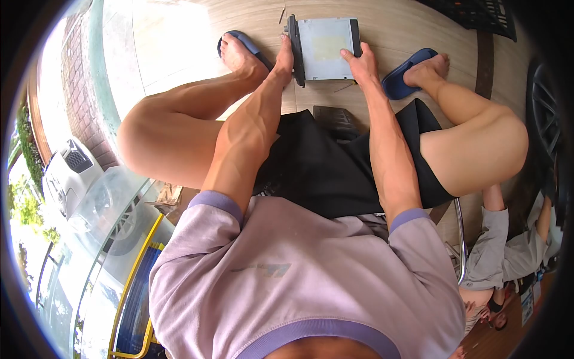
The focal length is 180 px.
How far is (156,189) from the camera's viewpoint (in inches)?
37.67

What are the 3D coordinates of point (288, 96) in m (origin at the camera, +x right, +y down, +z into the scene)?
(0.001, -0.298, 0.576)

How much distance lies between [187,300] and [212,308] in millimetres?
27

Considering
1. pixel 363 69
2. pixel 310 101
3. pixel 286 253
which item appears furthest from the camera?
pixel 310 101

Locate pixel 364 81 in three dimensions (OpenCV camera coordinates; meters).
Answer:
(0.164, -0.221, 0.324)

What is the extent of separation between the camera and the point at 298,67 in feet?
1.355

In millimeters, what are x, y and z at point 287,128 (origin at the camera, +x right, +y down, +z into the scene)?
(-1, -113, 363)

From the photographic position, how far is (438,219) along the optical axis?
88.5 cm

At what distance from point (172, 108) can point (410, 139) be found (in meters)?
0.442

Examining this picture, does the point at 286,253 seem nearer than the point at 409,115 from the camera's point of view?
Yes

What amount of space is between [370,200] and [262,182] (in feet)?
0.678

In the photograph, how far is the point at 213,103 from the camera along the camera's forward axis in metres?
0.320

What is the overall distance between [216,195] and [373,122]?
0.315 meters

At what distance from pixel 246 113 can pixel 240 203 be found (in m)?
0.148

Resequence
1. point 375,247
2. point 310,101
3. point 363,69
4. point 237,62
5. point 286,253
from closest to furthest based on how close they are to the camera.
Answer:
1. point 286,253
2. point 375,247
3. point 363,69
4. point 237,62
5. point 310,101

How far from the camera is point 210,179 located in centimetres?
22.0

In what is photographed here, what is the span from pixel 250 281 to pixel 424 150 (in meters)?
0.352

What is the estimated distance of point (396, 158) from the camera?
0.928 ft

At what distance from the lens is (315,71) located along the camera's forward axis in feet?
1.349

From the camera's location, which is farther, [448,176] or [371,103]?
[371,103]

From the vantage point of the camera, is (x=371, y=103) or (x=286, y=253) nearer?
(x=286, y=253)

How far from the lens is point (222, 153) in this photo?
0.782 ft

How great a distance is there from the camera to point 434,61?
12.91 inches
